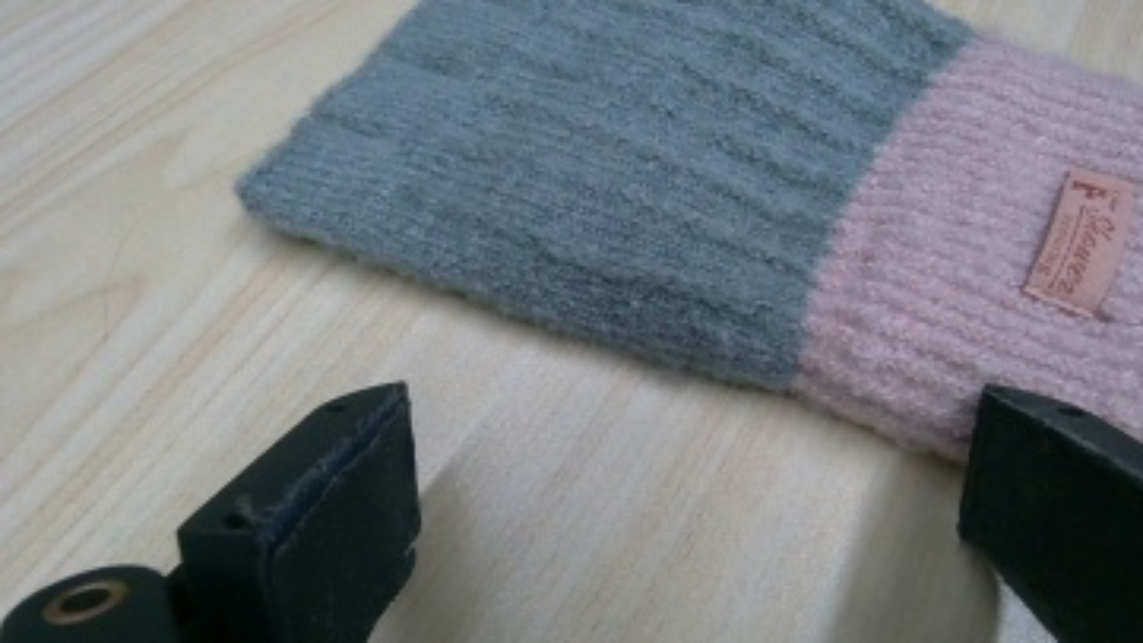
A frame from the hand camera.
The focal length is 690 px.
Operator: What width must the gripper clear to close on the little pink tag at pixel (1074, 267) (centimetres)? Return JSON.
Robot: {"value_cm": 1.2}
